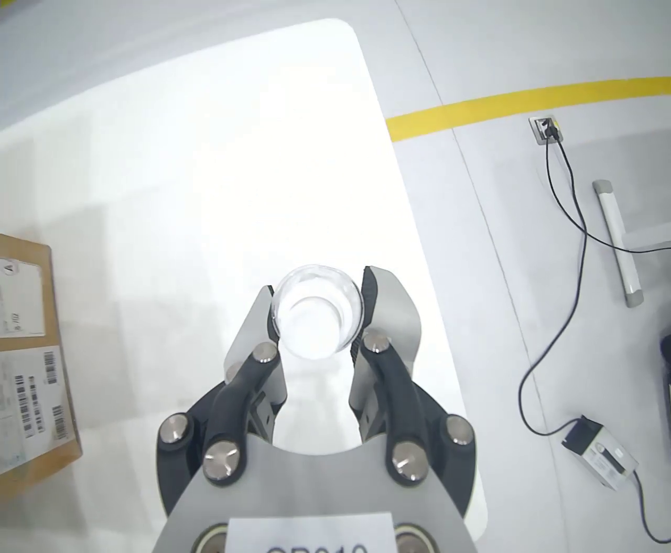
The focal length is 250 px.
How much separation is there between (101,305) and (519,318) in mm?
1067

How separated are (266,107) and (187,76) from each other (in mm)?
100

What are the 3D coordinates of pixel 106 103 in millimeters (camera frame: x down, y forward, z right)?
(-195, 264, -253)

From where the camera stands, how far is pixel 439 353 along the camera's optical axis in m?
0.247

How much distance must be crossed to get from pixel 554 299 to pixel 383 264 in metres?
0.950

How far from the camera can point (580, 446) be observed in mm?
753

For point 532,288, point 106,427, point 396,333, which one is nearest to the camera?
point 396,333

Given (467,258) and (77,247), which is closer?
(77,247)

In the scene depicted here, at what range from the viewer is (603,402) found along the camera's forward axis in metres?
0.809

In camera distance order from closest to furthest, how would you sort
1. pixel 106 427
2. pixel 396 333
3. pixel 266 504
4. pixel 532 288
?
pixel 266 504
pixel 396 333
pixel 106 427
pixel 532 288

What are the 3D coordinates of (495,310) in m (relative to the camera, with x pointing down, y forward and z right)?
(0.121, 0.851, 0.559)

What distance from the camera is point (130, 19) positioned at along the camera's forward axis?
99.8cm

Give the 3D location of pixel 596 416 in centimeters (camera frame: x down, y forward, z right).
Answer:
(48.6, 80.4, 92.2)

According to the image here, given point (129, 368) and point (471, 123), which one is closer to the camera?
point (129, 368)

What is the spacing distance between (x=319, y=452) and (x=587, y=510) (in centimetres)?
125.7

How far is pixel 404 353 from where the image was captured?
3.50 inches

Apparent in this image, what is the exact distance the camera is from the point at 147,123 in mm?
263

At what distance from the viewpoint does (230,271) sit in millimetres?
254

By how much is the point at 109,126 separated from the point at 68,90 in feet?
4.273

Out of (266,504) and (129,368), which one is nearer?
(266,504)

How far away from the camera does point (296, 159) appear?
261mm

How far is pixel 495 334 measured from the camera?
84.3 centimetres

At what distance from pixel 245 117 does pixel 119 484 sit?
0.401m
